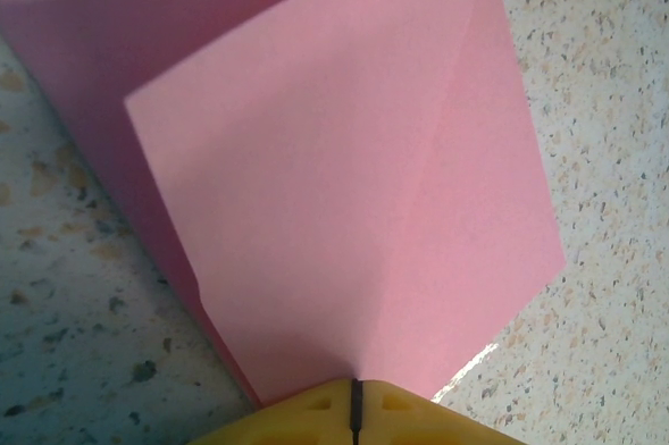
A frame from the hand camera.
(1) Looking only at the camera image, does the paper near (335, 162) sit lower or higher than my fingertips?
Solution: Higher.
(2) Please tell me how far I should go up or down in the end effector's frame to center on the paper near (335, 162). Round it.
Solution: Up: 2in.
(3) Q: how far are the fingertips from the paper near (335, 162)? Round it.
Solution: Approximately 2in.
